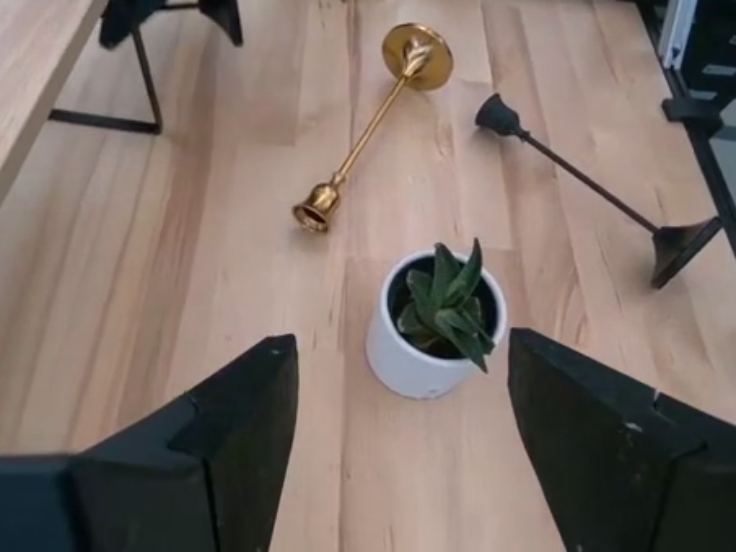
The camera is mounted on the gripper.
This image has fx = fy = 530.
Question: Give the up/down error between the gripper's forward axis and the small white pot at x=422, y=375, measured in the wrist camera view.
Answer: 11.3 centimetres down

Question: I'm aiming for the gold holder at x=417, y=56: left or right from here?
Answer: Right

Question: What distance is the small white pot at x=422, y=375 from the camera at?
Answer: About 31.1 centimetres

Question: What's the along-axis gap between the gripper tips and the gold holder at x=417, y=56?
Answer: About 39.3 centimetres

